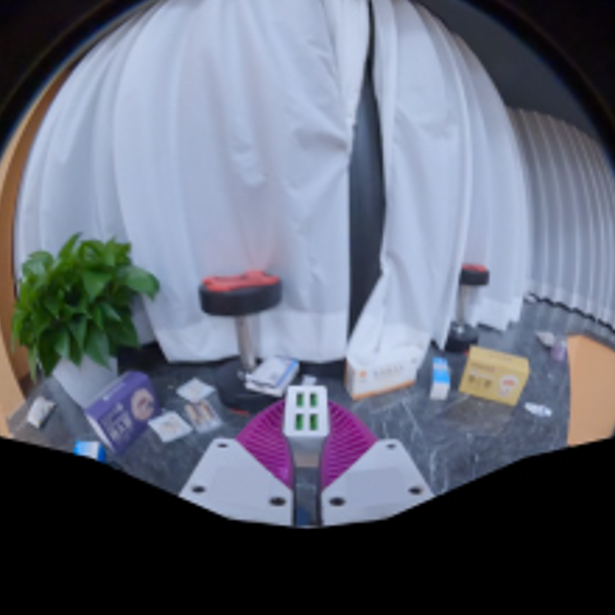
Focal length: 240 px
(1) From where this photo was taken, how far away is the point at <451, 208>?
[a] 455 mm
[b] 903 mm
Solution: [a] 455 mm
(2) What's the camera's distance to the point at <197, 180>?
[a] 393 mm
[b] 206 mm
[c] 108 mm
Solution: [a] 393 mm
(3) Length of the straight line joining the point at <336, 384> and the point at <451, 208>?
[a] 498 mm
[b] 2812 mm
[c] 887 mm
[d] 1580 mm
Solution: [a] 498 mm
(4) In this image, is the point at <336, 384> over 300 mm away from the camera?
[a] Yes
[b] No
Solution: [a] Yes
